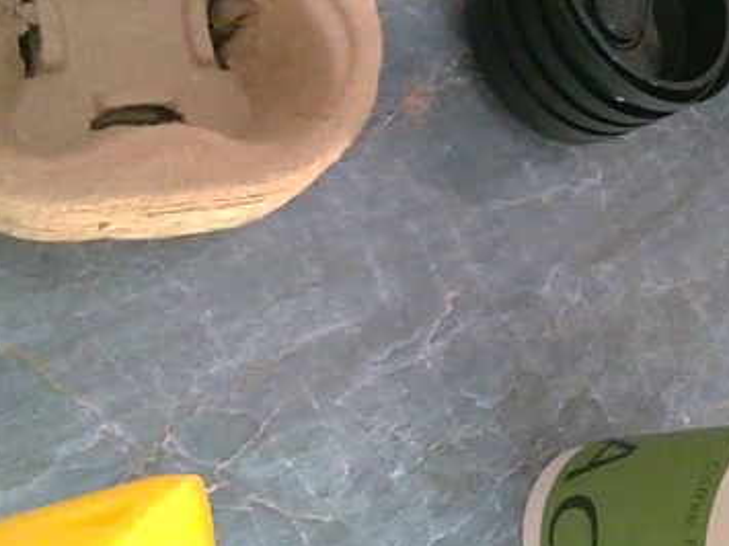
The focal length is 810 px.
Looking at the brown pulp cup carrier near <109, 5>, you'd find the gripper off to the right in this shot.
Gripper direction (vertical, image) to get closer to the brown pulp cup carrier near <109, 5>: up.
